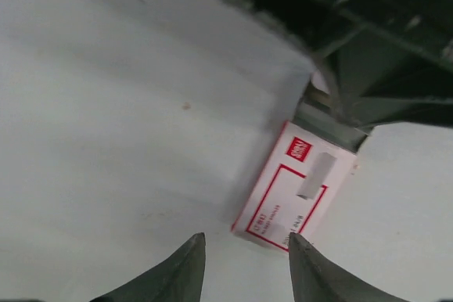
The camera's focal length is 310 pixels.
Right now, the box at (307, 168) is 4 centimetres from the gripper tips.
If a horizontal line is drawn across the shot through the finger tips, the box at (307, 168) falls above it.
